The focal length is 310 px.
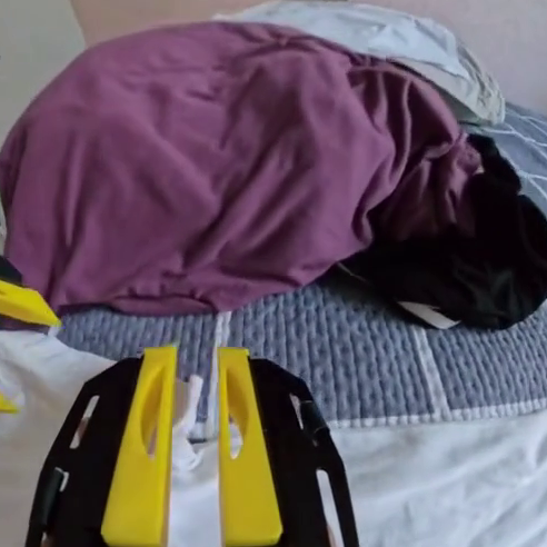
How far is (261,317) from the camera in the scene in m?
0.237

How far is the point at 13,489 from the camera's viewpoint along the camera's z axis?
134mm

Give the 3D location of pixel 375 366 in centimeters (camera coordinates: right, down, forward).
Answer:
(7.4, 6.2, 21.1)

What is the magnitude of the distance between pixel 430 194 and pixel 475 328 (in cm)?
11.2

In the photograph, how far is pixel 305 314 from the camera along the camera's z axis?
240mm

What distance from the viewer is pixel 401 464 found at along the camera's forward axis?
0.165 metres

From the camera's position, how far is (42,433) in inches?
6.52

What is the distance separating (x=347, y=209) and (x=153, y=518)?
222 millimetres

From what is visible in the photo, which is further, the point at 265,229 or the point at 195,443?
the point at 265,229

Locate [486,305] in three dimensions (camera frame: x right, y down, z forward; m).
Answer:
(0.162, 0.014, 0.213)

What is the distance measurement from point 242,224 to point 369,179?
0.332 ft

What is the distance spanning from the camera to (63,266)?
20.7 cm

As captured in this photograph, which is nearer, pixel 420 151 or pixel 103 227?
pixel 103 227

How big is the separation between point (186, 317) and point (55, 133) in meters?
0.185

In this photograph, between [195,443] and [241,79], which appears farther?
[241,79]

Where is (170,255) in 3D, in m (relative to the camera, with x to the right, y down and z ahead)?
(-0.074, -0.015, 0.221)

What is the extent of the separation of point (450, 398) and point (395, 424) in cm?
4.8

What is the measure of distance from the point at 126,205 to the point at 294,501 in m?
0.214

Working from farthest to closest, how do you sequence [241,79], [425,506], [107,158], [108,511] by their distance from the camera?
[241,79]
[107,158]
[425,506]
[108,511]

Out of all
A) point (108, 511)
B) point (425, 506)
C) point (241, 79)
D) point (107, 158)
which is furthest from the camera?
point (241, 79)

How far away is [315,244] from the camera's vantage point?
0.229m

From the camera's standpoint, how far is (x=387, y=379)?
0.669 ft

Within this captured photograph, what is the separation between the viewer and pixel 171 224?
215 mm
